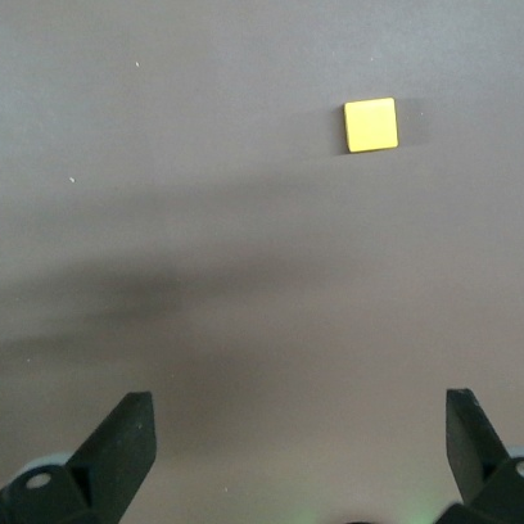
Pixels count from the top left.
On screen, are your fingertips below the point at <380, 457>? No.
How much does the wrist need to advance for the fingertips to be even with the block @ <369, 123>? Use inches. About 15.4 inches, forward only.
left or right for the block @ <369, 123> Looks like right.
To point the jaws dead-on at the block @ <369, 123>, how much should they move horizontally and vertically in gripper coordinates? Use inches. Shift 2.1 inches to the right and 4.6 inches up.
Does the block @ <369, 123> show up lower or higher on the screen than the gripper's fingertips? The block @ <369, 123> is higher in the picture.
